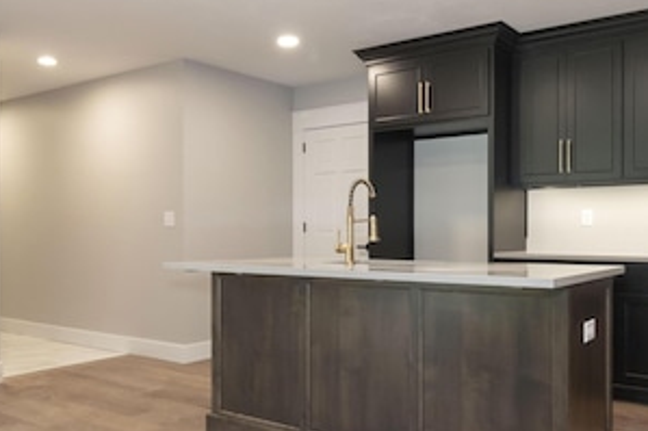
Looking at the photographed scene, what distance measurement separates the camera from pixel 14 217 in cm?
685

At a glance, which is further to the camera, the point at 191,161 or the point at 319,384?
the point at 191,161

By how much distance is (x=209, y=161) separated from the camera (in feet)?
18.4

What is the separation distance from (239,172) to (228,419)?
2.99 m

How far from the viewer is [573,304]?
7.88 ft

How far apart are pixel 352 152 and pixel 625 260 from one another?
2694 millimetres

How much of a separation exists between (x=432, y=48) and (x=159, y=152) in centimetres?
244

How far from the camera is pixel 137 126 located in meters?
5.76

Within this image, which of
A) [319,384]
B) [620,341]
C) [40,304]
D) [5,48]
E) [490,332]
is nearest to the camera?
[490,332]

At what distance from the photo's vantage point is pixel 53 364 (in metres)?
5.23

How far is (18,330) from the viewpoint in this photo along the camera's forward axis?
6782 mm

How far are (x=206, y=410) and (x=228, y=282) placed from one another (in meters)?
1.01

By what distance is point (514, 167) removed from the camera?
4.76m

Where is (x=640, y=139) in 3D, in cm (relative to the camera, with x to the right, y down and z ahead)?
(210, -49, 428)

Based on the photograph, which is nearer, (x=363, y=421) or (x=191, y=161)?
(x=363, y=421)

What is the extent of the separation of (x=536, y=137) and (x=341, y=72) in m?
1.99

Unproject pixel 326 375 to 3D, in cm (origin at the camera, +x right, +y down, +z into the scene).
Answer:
(1, 77, 300)

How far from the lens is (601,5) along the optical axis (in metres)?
4.15

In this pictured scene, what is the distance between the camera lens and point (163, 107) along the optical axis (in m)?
5.56

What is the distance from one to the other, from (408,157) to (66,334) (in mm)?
3744

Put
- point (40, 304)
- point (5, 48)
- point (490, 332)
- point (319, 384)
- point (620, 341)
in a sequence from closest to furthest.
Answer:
point (490, 332) < point (319, 384) < point (620, 341) < point (5, 48) < point (40, 304)

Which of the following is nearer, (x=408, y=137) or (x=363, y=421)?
(x=363, y=421)

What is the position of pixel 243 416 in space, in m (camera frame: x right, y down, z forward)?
(-0.42, 1.06, 3.30)
